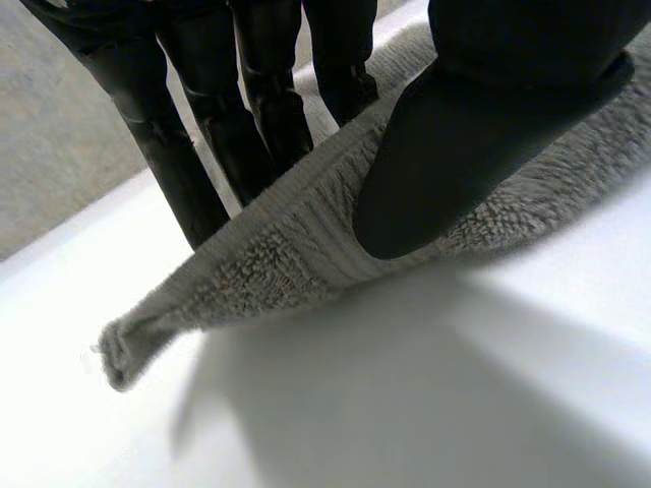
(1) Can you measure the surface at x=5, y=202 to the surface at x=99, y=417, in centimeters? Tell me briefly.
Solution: The straight-line distance between the surface at x=5, y=202 and the surface at x=99, y=417 is 44.5cm.
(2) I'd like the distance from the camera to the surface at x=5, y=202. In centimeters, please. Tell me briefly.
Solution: The estimated depth of the surface at x=5, y=202 from the camera is 53.5cm.
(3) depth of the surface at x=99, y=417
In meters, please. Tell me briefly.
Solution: The camera is separated from the surface at x=99, y=417 by 0.243m.
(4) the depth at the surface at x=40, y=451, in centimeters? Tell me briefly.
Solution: The camera is separated from the surface at x=40, y=451 by 23.7cm.
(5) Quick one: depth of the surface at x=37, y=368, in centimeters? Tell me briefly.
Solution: The surface at x=37, y=368 lies at roughly 29.2cm from the camera.
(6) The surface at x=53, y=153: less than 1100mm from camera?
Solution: Yes.
